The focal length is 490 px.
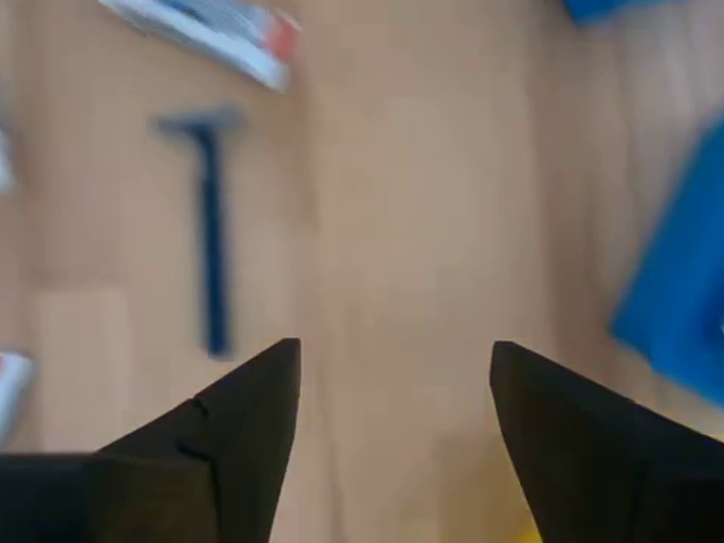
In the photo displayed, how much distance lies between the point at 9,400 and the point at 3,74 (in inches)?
6.06

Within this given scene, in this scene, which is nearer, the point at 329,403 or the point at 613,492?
the point at 613,492

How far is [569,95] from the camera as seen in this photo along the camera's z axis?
9.70 inches

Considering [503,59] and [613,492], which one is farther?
[503,59]

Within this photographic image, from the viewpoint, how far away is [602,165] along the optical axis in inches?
9.65

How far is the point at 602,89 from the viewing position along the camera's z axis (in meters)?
0.247

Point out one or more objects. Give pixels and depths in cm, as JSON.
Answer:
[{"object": "razor", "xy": [205, 227], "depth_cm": 23.2}]

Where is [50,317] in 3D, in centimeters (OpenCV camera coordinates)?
(-14.6, 2.2, 22.7)

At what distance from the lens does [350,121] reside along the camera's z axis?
240mm

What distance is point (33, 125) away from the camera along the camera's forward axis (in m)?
0.232

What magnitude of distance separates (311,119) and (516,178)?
0.344ft

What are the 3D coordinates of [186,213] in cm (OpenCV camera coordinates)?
(-8.4, -2.8, 23.3)

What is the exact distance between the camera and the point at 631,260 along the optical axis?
0.797ft

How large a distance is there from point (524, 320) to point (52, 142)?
242 millimetres

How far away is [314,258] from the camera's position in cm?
23.5

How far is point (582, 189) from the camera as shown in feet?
0.800

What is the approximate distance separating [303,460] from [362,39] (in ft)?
0.675

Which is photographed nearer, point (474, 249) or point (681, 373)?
point (681, 373)
